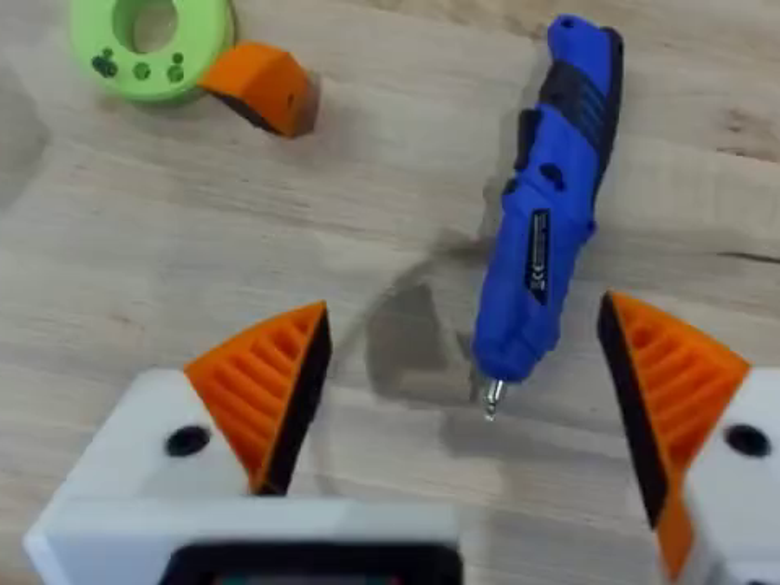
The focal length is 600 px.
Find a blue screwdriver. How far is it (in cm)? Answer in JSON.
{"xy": [567, 129], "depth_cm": 32.0}
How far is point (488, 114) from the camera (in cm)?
35.8
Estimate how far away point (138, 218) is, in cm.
36.0
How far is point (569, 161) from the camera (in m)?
0.319
